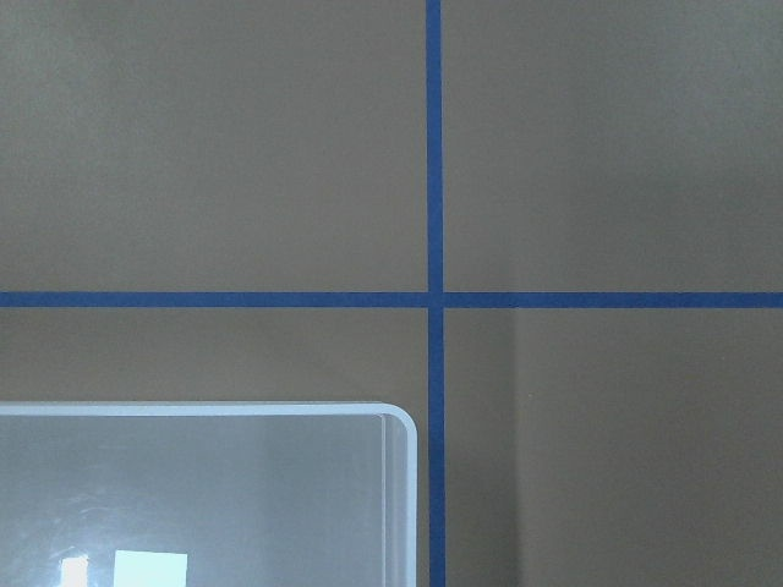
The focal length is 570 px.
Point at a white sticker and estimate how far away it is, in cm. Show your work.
Pixel: (137, 569)
Endpoints: (115, 568), (186, 568)
Size in the image = 186 - 115 = 71 px
Actual size ≈ 4.4 cm
Depth = focal length · actual size / size in the image = 570 · 4.4 / 71 = 35.3 cm
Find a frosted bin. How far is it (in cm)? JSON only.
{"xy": [251, 494], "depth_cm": 35.6}
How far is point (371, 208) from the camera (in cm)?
37.1
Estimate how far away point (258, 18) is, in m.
0.379
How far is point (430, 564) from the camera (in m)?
0.355
